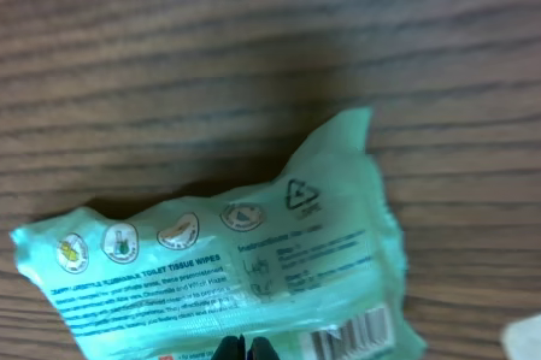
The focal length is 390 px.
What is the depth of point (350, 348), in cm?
11.8
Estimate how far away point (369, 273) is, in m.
0.11
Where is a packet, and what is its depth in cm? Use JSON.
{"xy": [269, 259], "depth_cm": 10.9}
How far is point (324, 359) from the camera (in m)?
0.12
